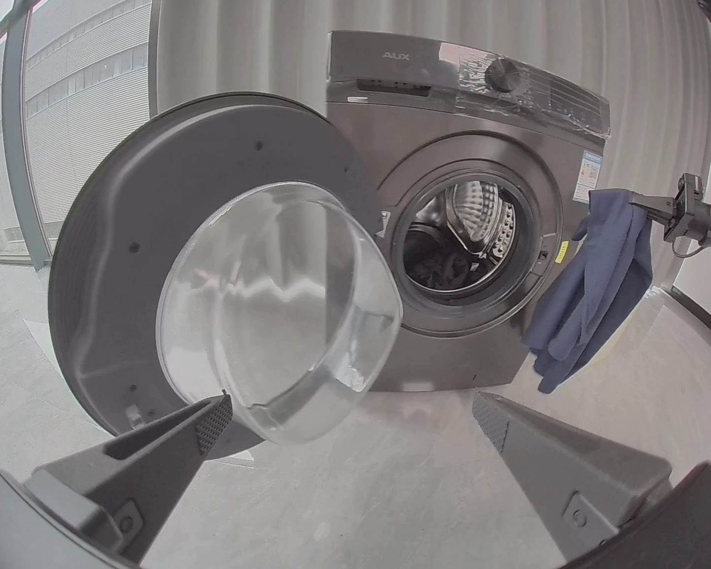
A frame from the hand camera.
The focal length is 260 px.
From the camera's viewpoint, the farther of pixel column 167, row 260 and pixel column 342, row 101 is pixel column 342, row 101.
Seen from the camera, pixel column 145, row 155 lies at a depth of 125 mm.
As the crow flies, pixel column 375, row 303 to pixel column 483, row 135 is 351 mm.
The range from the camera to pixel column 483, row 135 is 383 mm.
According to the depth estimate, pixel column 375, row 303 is 348 mm from the camera.
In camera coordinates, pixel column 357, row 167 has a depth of 315 mm.
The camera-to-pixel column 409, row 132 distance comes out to 382 mm.
